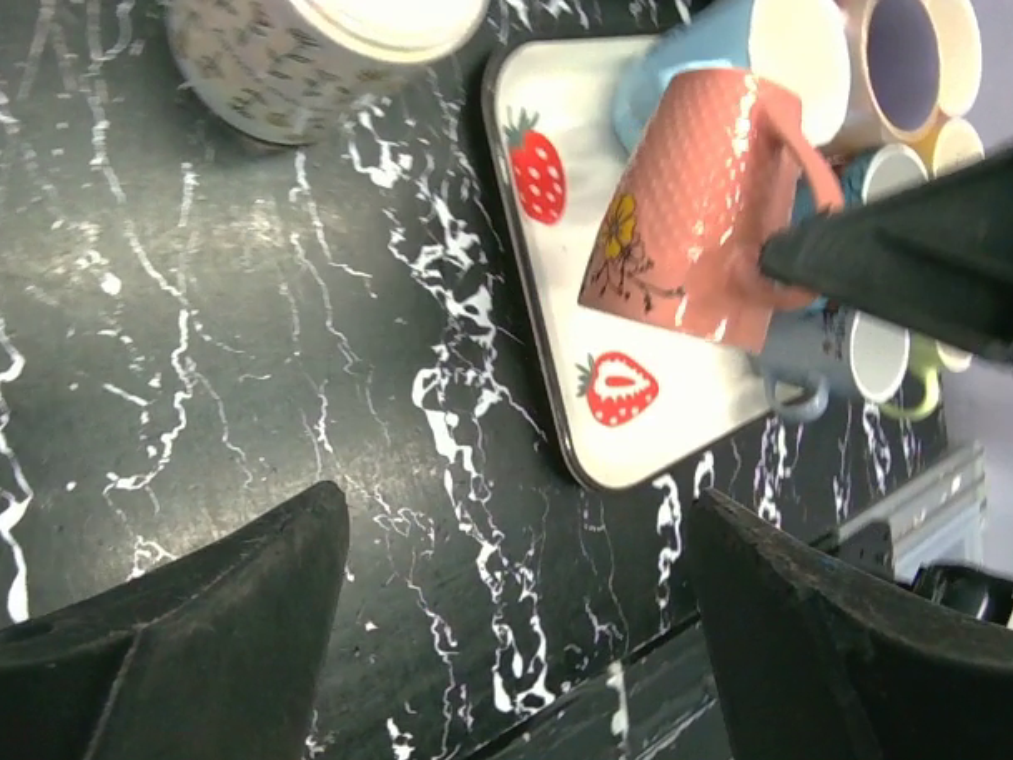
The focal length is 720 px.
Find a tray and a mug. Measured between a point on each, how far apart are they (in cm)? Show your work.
Tray: at (654, 391), depth ≈ 46.3 cm
Mug: at (702, 198), depth ≈ 26.5 cm
Gap across the image ≈ 6.9 cm
Depth gap = 46.3 - 26.5 = 19.8 cm
Total distance = √(gap across the image² + depth gap²) = √(6.9² + 19.8²) = 21.0 cm
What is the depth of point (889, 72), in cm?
41.6
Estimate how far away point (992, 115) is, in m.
0.645
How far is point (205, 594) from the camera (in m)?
0.085
